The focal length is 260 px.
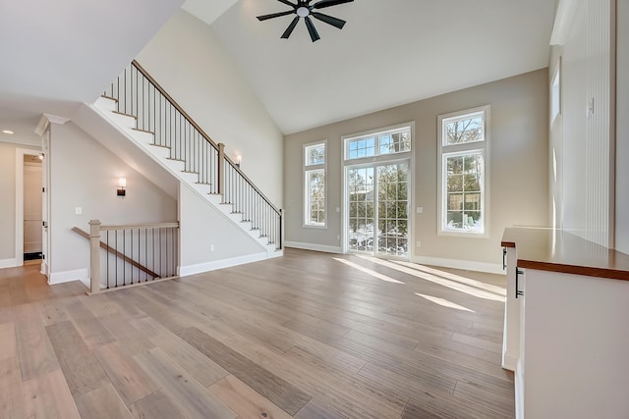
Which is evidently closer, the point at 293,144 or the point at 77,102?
the point at 77,102

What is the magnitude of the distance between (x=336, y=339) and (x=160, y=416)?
1336 mm

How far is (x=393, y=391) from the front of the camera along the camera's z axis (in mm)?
1620

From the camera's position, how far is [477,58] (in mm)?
4289

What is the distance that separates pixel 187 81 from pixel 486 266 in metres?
7.07

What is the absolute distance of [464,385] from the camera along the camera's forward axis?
1.67 meters

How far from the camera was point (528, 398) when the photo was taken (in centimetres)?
104

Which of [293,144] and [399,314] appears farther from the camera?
[293,144]

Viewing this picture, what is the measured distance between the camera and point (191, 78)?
5.73 metres

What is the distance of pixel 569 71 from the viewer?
8.51ft

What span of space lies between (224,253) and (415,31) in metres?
5.11

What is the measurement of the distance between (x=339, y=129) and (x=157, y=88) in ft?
13.1

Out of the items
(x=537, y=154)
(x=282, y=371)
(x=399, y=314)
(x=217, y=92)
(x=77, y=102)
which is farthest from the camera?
(x=217, y=92)

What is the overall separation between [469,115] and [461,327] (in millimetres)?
3984

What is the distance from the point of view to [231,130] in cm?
645

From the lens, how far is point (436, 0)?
12.5 feet

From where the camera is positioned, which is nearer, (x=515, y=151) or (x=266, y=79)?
(x=515, y=151)

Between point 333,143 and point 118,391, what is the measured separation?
19.8 feet

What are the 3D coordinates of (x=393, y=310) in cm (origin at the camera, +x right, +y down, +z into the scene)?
(88, 112, 286)

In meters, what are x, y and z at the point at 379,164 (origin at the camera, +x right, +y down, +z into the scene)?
(1.51, -1.04, 5.95)

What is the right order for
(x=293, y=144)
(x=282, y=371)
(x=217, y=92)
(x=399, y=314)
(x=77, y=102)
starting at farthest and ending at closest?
(x=293, y=144) → (x=217, y=92) → (x=77, y=102) → (x=399, y=314) → (x=282, y=371)

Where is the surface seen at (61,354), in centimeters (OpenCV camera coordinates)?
(-199, 114, 202)

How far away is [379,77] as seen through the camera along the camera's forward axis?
5168mm
